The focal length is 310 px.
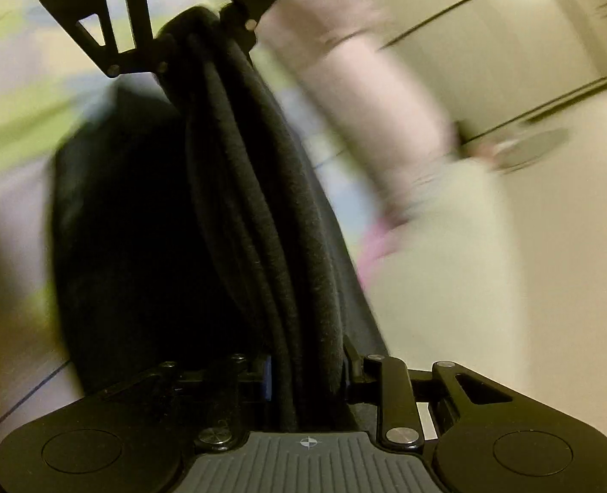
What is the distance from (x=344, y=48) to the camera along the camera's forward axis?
31.07 inches

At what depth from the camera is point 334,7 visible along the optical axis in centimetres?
73.7

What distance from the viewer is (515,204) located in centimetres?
95.6

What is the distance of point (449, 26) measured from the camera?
1.503m

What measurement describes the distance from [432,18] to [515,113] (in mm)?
778

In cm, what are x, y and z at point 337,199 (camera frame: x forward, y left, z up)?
(77.9, -8.3, 11.4)

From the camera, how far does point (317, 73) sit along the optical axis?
753mm

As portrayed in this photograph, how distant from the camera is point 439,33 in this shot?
5.047ft

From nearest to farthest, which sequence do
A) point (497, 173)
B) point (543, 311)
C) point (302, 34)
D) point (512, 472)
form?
point (512, 472), point (543, 311), point (302, 34), point (497, 173)

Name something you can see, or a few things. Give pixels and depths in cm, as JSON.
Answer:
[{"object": "pale pink quilt", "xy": [377, 113], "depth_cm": 82.8}]

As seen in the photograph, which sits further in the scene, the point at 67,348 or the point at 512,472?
the point at 67,348

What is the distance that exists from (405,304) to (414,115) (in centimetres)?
68.9

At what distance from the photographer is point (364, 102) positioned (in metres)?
0.813

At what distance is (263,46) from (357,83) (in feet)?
0.905

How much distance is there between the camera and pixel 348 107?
2.544ft

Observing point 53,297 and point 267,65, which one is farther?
point 267,65

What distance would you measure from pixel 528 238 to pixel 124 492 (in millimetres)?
989

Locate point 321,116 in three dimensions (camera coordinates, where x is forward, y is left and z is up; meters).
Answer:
(0.791, -0.046, 0.337)
